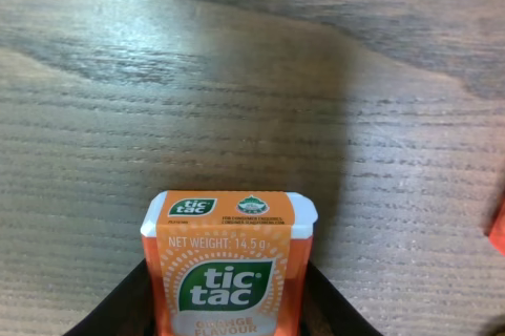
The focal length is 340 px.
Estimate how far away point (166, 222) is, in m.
0.070
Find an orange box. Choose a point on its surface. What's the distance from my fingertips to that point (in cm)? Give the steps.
Where the fingertips would meet: pixel (221, 279), depth ≈ 9.6 cm
Orange box: pixel (226, 239), depth ≈ 7.0 cm
Forward = object depth − fingertip depth = 7.0 − 9.6 = -2.6 cm
Right of the fingertips ≈ 0.1 cm
Down from the fingertips ≈ -1.8 cm
Distance = √(forward² + right² + down²) = √((-2.6)² + 0.1² + (-1.8)²) = 3.2 cm
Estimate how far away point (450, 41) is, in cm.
7.1
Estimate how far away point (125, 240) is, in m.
0.091
